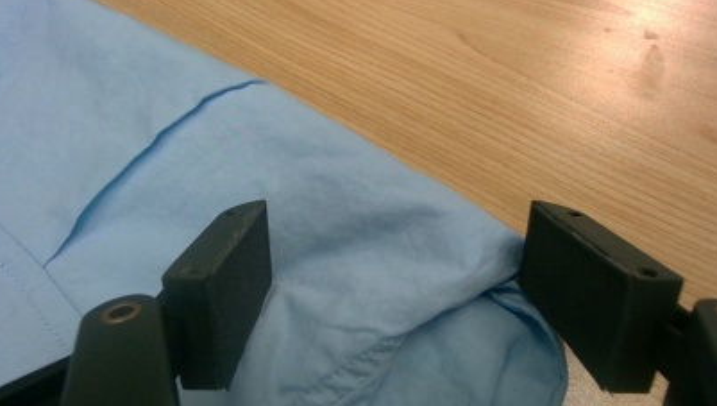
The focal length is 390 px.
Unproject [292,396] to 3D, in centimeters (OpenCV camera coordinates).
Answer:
(-1.3, 3.9, 7.8)

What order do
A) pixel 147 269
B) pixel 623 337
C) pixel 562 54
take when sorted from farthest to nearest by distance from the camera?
pixel 562 54, pixel 147 269, pixel 623 337

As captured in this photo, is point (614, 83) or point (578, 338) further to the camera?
point (614, 83)

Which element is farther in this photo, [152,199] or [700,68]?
[700,68]

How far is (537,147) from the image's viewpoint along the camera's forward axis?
12.8 cm

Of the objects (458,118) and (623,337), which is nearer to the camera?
(623,337)

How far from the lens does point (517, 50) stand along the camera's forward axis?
0.501 ft

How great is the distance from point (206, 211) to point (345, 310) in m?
0.04

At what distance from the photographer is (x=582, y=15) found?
164 millimetres

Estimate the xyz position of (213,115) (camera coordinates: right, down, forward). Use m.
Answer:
(-0.039, -0.024, 0.105)

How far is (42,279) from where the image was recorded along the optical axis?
0.304ft

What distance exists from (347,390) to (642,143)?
124 millimetres

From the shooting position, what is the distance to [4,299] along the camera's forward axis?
0.09 meters

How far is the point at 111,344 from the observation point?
0.174 ft

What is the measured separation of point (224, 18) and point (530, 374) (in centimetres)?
17.1

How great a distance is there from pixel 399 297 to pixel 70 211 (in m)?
0.09

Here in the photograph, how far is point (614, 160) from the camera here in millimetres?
125

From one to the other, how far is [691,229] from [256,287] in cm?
12.3

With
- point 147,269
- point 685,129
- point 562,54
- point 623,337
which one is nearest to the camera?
point 623,337

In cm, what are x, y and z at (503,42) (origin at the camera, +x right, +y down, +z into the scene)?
(5.8, -6.5, 15.6)

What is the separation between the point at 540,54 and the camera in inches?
5.97

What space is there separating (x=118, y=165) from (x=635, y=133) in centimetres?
16.2

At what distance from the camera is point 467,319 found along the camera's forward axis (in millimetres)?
86
